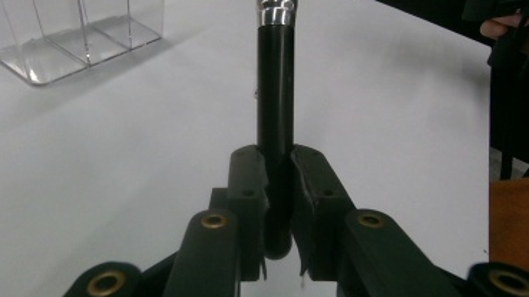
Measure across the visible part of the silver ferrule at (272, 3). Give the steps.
Actual span ≈ 1.1 cm
Edges: (257, 3), (296, 3)
Span in pixels = 296 - 257 = 39 px
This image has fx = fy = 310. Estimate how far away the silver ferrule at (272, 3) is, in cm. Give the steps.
Depth = focal length · actual span / span in pixels = 310 · 1.1 / 39 = 8.7 cm
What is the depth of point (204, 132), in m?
0.222
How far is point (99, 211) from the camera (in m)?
0.165
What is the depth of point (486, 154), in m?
0.278
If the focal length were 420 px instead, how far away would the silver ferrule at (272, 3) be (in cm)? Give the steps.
Depth = focal length · actual span / span in pixels = 420 · 1.1 / 39 = 11.8 cm
